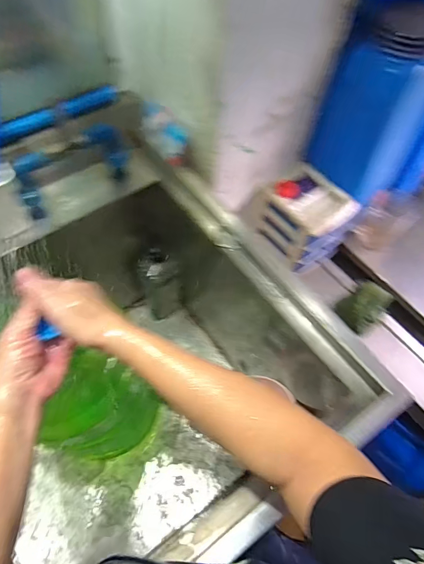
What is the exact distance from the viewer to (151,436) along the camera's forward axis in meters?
0.826

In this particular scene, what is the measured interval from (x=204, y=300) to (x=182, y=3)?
60.4cm

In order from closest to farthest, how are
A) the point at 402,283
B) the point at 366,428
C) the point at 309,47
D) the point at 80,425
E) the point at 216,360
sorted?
the point at 366,428, the point at 80,425, the point at 309,47, the point at 216,360, the point at 402,283

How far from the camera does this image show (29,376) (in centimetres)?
36.5

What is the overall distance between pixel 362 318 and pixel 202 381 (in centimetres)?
53.3

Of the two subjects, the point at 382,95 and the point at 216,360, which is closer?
the point at 382,95

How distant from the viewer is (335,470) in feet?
0.984

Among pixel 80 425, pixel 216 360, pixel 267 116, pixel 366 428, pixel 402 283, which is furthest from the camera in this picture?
pixel 402 283

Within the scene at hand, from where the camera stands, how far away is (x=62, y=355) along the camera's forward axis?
1.349 feet

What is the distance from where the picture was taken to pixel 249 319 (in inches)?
40.31

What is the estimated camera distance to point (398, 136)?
77.5 centimetres

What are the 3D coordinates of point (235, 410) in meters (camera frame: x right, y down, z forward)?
(0.022, 0.117, 0.334)

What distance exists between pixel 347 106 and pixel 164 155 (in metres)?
0.360

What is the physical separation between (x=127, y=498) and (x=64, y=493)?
0.131 metres

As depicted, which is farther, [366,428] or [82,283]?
[366,428]

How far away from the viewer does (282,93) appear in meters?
0.670

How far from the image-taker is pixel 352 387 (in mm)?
544

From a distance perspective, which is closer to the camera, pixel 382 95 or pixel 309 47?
pixel 309 47

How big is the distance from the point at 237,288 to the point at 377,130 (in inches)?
18.16

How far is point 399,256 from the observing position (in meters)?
1.197

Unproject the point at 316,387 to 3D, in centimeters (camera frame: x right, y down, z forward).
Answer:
(22.2, 22.9, 79.6)

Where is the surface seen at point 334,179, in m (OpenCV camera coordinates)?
(0.262, -0.214, 0.842)

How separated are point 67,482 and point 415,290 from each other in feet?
3.600
